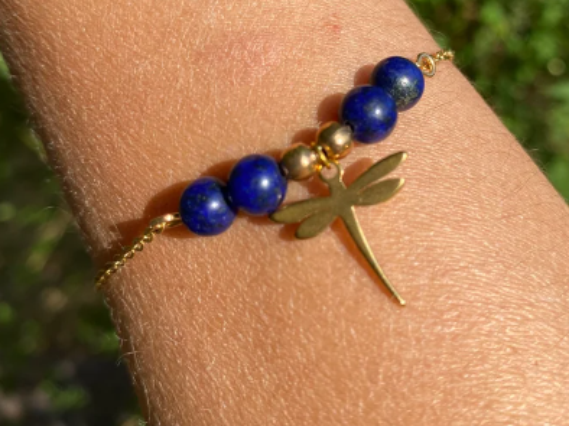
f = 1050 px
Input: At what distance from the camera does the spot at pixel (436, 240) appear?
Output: about 13.6 centimetres
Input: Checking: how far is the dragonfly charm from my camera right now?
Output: about 13.9 centimetres
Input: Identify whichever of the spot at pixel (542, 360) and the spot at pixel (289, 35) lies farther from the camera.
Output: the spot at pixel (289, 35)
